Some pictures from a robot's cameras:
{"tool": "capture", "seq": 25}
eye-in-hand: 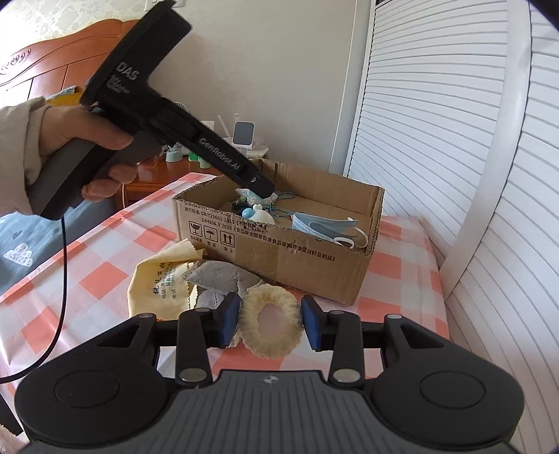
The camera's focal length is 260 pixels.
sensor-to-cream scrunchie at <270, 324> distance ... 12.8 centimetres
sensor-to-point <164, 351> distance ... 22.4 centimetres
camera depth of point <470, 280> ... 30.7 centimetres
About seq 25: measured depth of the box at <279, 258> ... 29.5 centimetres
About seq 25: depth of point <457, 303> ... 32.9 centimetres
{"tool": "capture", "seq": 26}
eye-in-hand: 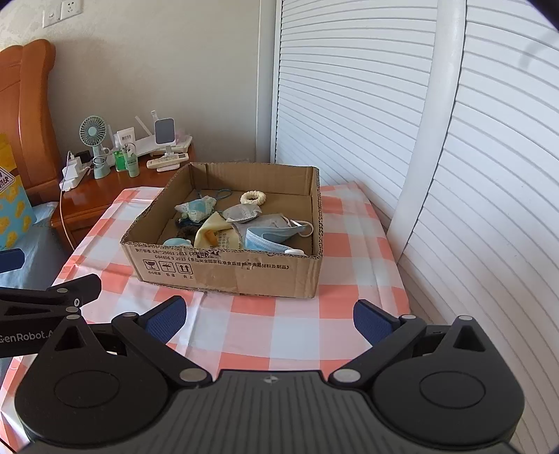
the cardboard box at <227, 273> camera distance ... 30.8 centimetres
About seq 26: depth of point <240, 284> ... 31.9 centimetres
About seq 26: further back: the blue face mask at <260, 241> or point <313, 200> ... point <313, 200>
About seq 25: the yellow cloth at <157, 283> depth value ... 28.5 centimetres
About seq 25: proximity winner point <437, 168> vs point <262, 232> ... point <262, 232>
